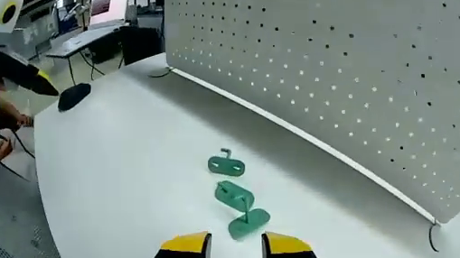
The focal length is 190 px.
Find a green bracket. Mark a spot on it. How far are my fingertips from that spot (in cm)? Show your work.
Where the fingertips would meet: pixel (249, 221), depth ≈ 12.8 cm
Green bracket: pixel (229, 166), depth ≈ 22.4 cm
Forward = object depth - fingertip depth = 22.4 - 12.8 = 9.6 cm
Right of the fingertips ≈ -1.7 cm
Down from the fingertips ≈ -2.9 cm
Distance = √(forward² + right² + down²) = √(9.6² + (-1.7)² + (-2.9)²) = 10.2 cm
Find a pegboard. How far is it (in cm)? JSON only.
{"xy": [361, 35], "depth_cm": 16.2}
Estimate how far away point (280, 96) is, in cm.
29.1
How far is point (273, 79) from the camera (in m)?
0.282
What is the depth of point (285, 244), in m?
0.086
